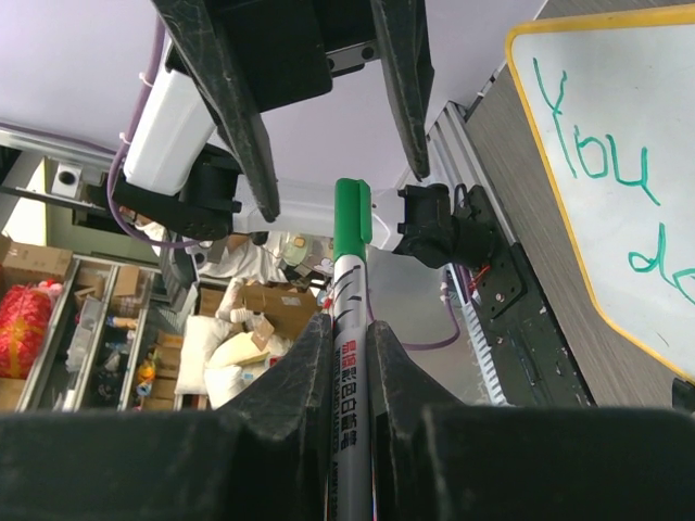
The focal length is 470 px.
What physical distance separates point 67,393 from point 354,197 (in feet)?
13.854

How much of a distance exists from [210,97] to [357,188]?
64 millimetres

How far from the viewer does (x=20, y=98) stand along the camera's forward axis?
75.1cm

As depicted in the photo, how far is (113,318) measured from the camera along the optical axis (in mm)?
4010

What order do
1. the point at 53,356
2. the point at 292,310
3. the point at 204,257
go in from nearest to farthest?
the point at 204,257, the point at 292,310, the point at 53,356

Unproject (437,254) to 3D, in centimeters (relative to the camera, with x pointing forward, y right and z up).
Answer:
(57.1, 11.0, 0.7)

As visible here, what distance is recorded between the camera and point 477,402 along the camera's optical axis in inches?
23.36

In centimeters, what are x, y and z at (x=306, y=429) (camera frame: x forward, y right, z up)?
(6.9, -0.6, -2.5)

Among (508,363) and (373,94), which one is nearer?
(508,363)

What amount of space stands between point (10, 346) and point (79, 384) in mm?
556

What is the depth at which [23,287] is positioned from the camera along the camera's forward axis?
3809mm

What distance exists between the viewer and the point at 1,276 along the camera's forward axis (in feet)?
12.847

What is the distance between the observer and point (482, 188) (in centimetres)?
67.2

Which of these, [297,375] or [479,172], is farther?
[479,172]

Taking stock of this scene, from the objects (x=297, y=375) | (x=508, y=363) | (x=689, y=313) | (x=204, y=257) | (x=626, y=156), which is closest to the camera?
(x=297, y=375)

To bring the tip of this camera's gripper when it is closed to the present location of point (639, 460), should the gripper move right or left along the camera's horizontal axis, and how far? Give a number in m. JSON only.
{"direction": "right", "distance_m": 0.019}

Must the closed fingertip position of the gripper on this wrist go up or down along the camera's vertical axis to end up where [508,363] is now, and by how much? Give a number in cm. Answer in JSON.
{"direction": "down", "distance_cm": 10.3}

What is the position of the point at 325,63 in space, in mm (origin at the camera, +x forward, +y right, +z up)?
(220, -10, 92)

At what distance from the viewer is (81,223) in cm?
415.3

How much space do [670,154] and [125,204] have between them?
1.467 feet

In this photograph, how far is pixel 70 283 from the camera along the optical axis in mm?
4022

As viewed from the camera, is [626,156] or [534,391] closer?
[626,156]

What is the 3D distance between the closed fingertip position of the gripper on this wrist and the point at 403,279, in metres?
0.712

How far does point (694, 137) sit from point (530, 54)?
11.6 centimetres

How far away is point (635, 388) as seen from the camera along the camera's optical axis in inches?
16.02

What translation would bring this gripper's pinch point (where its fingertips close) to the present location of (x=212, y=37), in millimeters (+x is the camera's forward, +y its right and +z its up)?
(22, -50, 100)

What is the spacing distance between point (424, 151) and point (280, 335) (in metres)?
3.229
